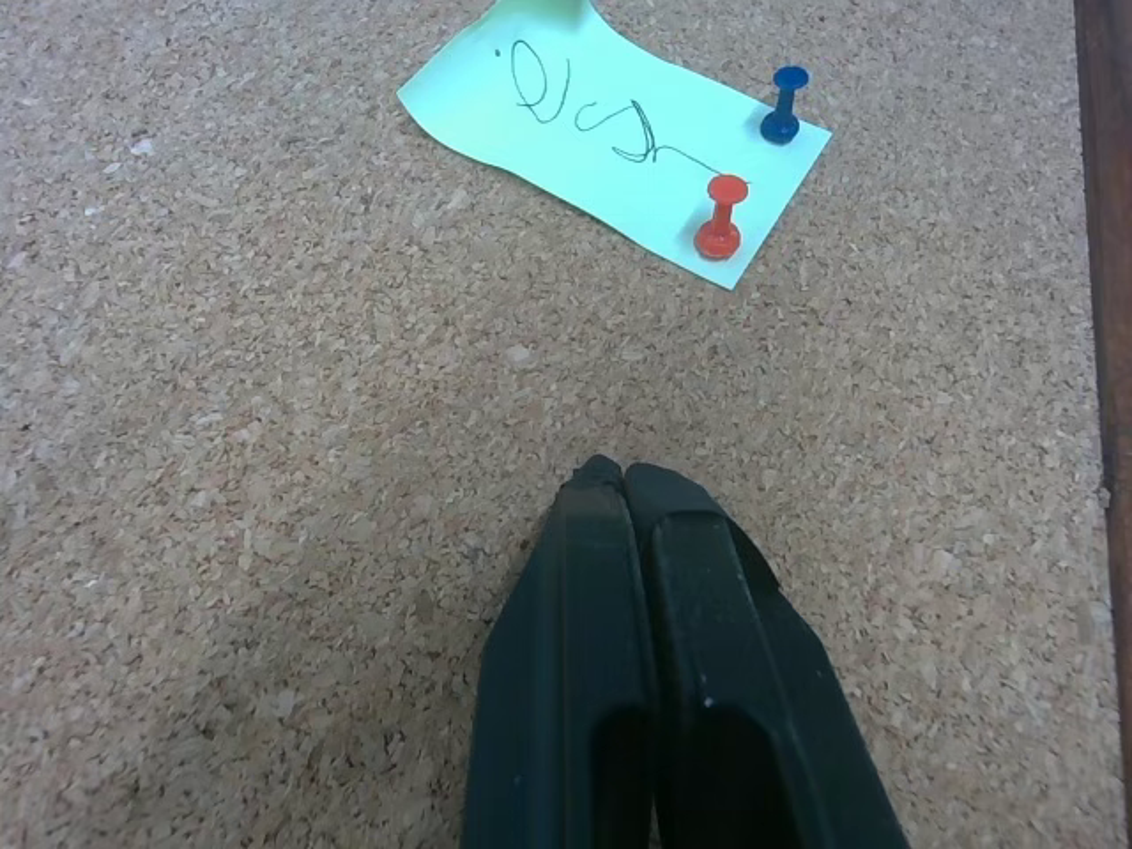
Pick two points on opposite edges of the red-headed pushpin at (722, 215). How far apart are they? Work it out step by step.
Physical size ≈ 1.5 cm
Opposite edges: (712, 258), (733, 176)
Apparent size = √((733 − 712)² + (258 − 176)²) = 85 px
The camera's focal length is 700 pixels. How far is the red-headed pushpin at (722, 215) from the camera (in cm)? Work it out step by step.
Depth = focal length × physical size / apparent size = 700 × 1.5 / 85 = 12.4 cm
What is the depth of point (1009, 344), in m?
0.123
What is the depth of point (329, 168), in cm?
13.2
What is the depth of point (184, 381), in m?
0.110
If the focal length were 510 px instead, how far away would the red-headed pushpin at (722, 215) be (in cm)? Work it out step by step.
Depth = focal length × physical size / apparent size = 510 × 1.5 / 85 = 9.0 cm
